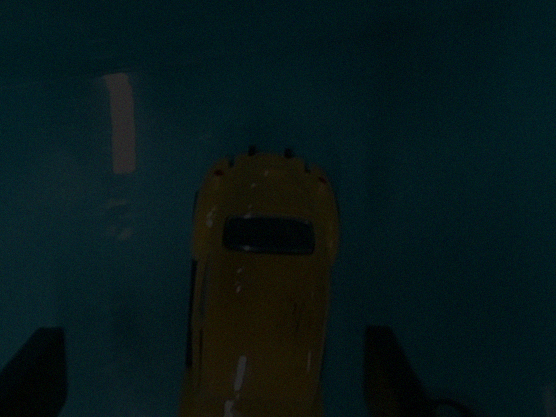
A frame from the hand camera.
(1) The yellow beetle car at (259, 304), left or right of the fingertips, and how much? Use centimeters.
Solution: 1.3 cm to the right
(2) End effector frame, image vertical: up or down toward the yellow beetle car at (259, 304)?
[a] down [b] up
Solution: b
